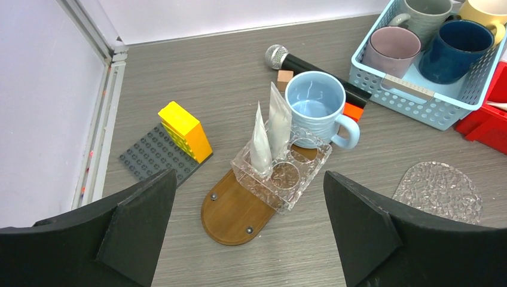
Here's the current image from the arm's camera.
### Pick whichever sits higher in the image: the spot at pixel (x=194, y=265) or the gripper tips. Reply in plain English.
In the image, the gripper tips appear higher than the spot at pixel (x=194, y=265).

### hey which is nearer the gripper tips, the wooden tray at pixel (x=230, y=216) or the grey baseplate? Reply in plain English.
For the wooden tray versus the grey baseplate, the item nearer the tool tip is the wooden tray.

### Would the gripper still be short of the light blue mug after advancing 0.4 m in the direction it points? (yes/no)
No

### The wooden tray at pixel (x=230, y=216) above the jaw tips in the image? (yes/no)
No.

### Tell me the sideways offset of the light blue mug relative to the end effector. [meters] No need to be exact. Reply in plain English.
To be in line with the light blue mug, the fingertips should slide 0.12 m to the right.

